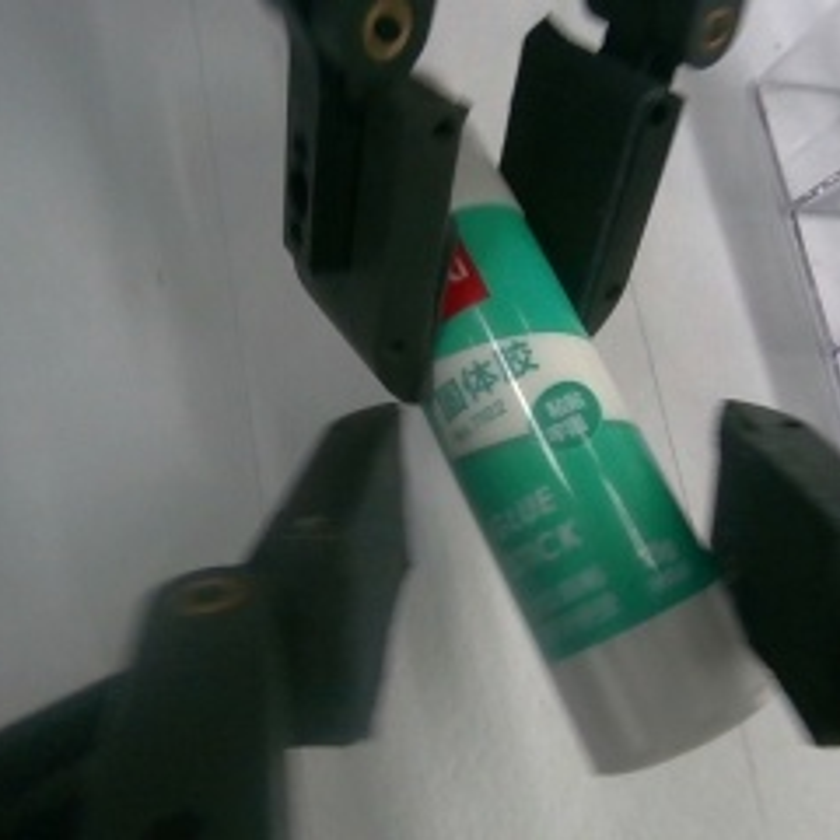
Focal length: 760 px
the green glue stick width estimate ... 2.2 centimetres.
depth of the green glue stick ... 8.9 centimetres.
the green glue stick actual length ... 6.4 centimetres.
